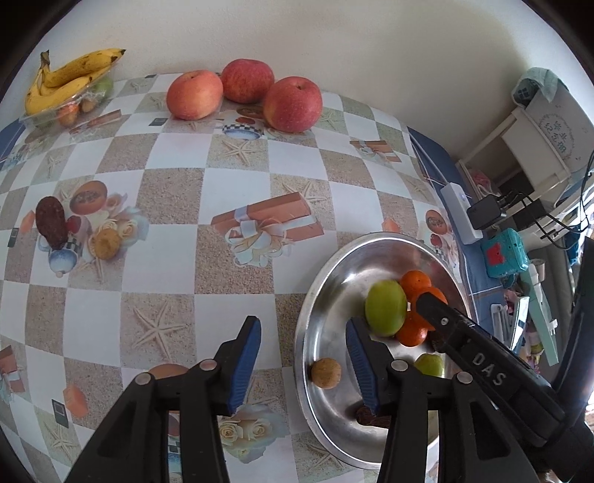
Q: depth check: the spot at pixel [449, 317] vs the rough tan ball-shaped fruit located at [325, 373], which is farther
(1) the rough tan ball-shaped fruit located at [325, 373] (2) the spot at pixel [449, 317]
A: (1)
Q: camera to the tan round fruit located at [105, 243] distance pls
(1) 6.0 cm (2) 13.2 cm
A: (2)
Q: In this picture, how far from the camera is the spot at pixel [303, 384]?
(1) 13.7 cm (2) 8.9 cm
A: (1)
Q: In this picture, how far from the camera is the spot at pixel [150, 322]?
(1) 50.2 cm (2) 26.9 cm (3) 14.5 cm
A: (3)
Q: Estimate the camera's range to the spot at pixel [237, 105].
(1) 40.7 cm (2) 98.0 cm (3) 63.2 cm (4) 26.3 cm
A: (4)
